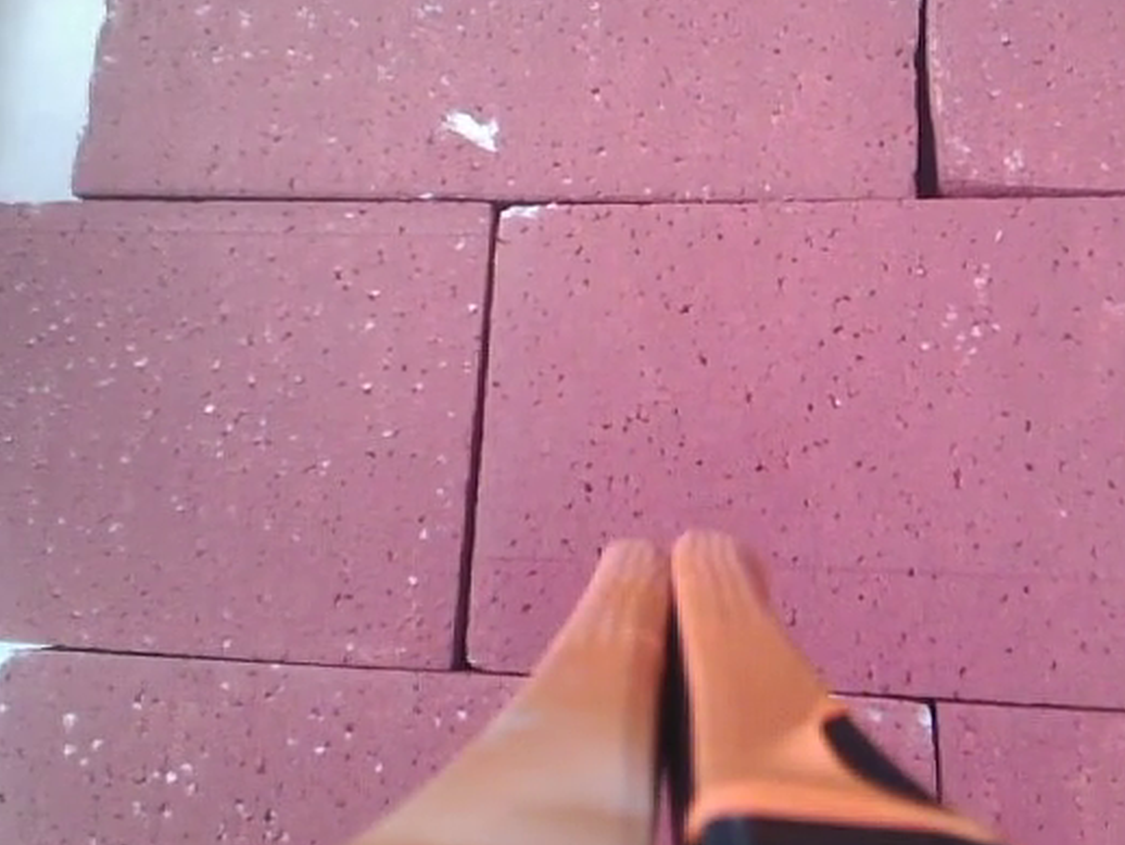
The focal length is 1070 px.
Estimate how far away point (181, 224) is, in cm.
29.9
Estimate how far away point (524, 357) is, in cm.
27.6
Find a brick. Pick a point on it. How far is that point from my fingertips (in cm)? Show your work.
Where the fingertips would meet: at (675, 616), depth ≈ 12.0 cm
Brick: at (233, 389), depth ≈ 28.6 cm
Forward = object depth − fingertip depth = 28.6 − 12.0 = 16.6 cm
Right of the fingertips ≈ -11.8 cm
Down from the fingertips ≈ -1.7 cm
Straight-line distance = √(forward² + right² + down²) = √(16.6² + (-11.8)² + (-1.7)²) = 20.4 cm
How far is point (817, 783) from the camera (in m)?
0.072
